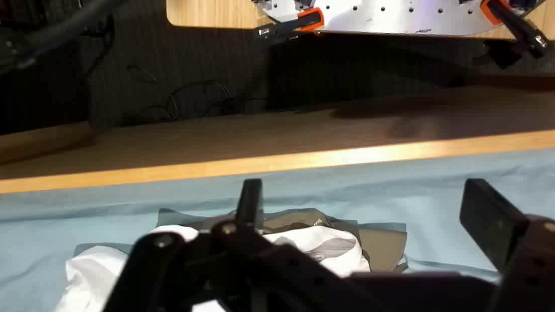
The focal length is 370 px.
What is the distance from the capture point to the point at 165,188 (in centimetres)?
62.8

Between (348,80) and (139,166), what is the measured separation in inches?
40.30

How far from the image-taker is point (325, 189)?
562 millimetres

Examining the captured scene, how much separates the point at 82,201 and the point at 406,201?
0.551 meters

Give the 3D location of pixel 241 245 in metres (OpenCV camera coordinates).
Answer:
(-0.010, 0.026, 0.109)

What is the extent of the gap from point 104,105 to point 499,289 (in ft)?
5.697

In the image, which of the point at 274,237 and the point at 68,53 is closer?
the point at 274,237

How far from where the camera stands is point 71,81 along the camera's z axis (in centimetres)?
162.3

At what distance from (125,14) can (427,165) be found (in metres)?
1.404

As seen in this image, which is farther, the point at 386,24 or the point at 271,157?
the point at 386,24

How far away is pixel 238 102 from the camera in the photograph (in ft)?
4.806

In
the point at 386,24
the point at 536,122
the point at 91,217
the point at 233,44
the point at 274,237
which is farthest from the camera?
the point at 233,44

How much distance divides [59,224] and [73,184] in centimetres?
29.1

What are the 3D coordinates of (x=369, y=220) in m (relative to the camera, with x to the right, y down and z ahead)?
(0.140, 0.098, 0.556)

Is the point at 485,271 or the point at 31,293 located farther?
the point at 31,293

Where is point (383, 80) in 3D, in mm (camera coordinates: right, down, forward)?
(381, -270, 1310)

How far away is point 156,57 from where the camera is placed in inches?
59.50

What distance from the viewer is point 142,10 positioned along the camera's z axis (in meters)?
1.488

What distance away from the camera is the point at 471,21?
1.543ft

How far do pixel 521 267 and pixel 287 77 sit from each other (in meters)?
1.350

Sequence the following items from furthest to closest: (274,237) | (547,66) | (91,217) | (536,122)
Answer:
(547,66), (91,217), (274,237), (536,122)

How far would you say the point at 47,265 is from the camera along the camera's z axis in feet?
2.384

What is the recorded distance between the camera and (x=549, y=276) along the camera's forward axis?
0.274ft
